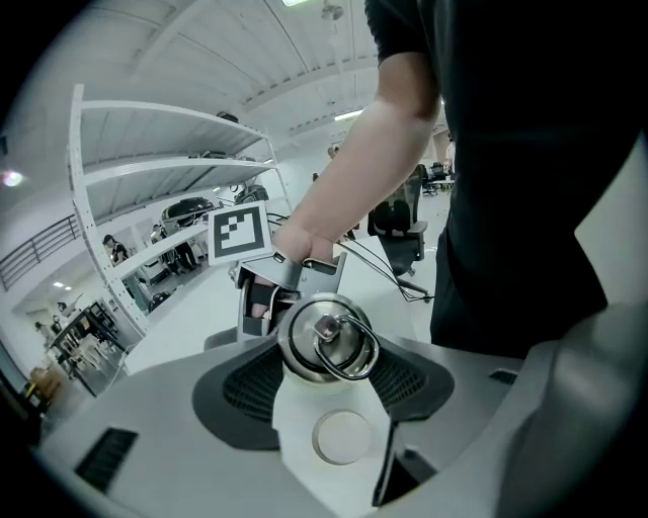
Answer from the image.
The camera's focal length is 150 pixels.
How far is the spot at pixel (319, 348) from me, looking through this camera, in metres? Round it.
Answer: 0.09 metres.
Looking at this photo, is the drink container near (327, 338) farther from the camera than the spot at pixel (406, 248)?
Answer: No.
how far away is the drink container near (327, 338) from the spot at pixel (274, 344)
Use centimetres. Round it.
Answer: 4 centimetres.
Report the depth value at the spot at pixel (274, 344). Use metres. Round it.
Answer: 0.09 metres.
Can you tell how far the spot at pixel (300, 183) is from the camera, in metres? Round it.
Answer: 4.91 metres.
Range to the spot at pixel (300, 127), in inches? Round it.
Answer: 133 inches.
